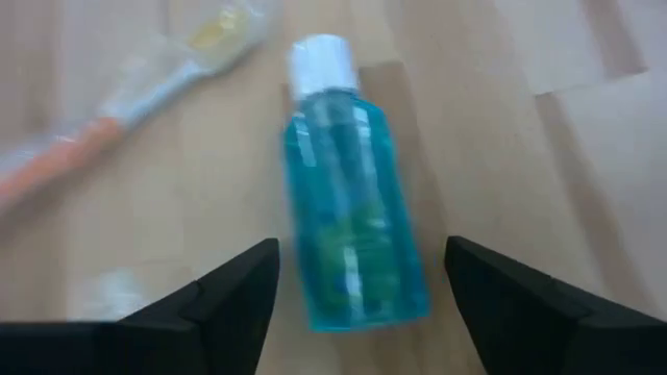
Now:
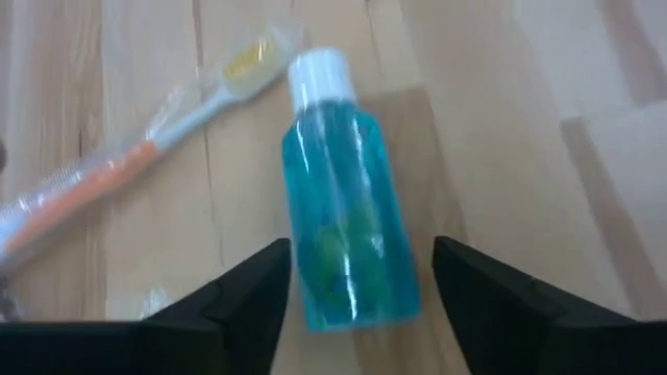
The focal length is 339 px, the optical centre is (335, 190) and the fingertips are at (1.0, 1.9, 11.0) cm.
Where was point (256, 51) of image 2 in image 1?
[225, 19]
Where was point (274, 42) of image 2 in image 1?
[245, 10]
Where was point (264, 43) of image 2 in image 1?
[233, 11]
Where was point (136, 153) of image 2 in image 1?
[95, 129]
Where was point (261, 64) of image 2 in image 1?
[231, 34]
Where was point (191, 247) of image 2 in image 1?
[159, 232]
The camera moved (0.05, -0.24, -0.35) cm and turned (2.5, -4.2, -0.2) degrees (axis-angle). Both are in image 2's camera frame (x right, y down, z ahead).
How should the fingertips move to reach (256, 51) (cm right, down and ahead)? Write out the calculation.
In image 1: (225, 19)
Lens distortion: small
With the camera's turn undone = (225, 19) rotated by (-2.5, 4.2, 0.2) degrees = (254, 40)
Disparity in y = 40 − 51 = -11 px
Pixels from centre = 40 − 190 = -150 px
Depth = (focal length × move down − pixels from centre × move ahead) ÷ disparity = (339 × (-0.24) − (-150) × (-0.35)) ÷ (-11) = (-81.36 − 52.5) ÷ (-11) = -133.86 ÷ (-11) = 12.2 cm
Right of the camera = (x − centre x) × depth ÷ focal length = (256 − 335) × 12.2 ÷ 339 = -2.8 cm
Down from the camera = (y − centre y) × depth ÷ focal length = (51 − 190) × 12.2 ÷ 339 = -5.0 cm
Offset = (right, down, depth) − fingertips = (-2.8, -5.0, 12.2) − (1.0, 1.9, 11.0) = (-3.8, -6.9, 1.2) cm
Between the fingers? no
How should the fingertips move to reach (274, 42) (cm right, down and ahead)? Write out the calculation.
In image 1: (245, 10)
Lens distortion: small
With the camera's turn undone = (245, 10) rotated by (-2.5, 4.2, 0.2) degrees = (273, 31)
Disparity in y = 31 − 42 = -11 px
Pixels from centre = 31 − 190 = -159 px
Depth = (focal length × move down − pixels from centre × move ahead) ÷ disparity = (339 × (-0.24) − (-159) × (-0.35)) ÷ (-11) = (-81.36 − 55.65) ÷ (-11) = -137.01 ÷ (-11) = 12.5 cm
Right of the camera = (x − centre x) × depth ÷ focal length = (274 − 335) × 12.5 ÷ 339 = -2.2 cm
Down from the camera = (y − centre y) × depth ÷ focal length = (42 − 190) × 12.5 ÷ 339 = -5.5 cm
Offset = (right, down, depth) − fingertips = (-2.2, -5.5, 12.5) − (1.0, 1.9, 11.0) = (-3.2, -7.4, 1.5) cm
Between the fingers? no
